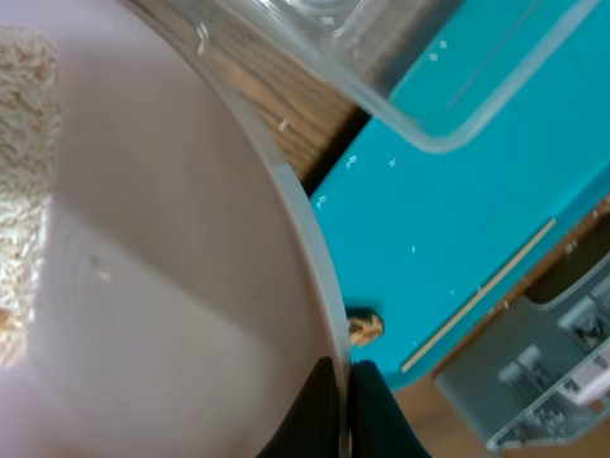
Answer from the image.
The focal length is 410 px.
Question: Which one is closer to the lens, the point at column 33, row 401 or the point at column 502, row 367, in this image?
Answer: the point at column 33, row 401

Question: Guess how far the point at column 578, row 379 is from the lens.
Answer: 572 millimetres

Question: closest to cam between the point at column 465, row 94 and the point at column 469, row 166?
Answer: the point at column 465, row 94

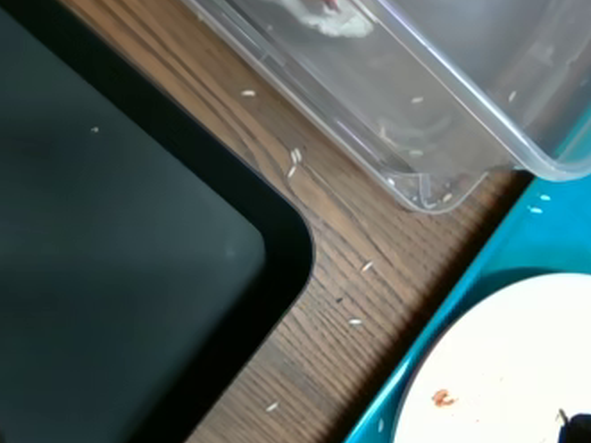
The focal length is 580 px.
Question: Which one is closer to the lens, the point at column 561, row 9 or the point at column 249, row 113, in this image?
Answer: the point at column 249, row 113

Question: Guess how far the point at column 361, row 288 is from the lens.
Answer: 281 millimetres

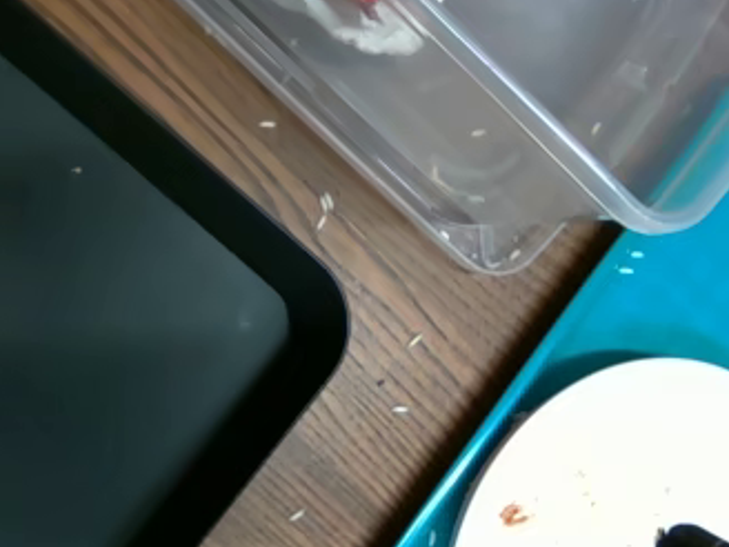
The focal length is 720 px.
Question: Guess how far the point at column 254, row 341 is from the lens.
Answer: 261 millimetres

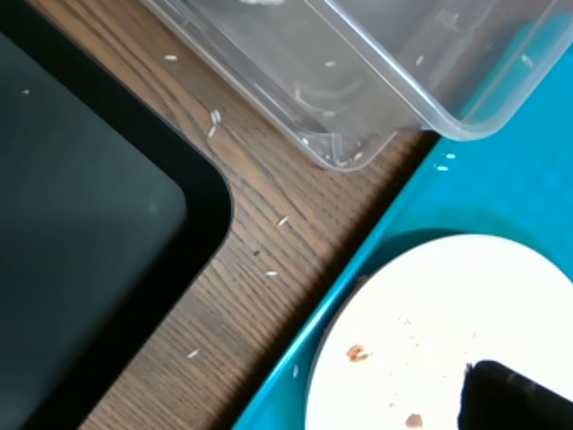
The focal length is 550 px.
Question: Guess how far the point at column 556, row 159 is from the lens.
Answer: 357 millimetres

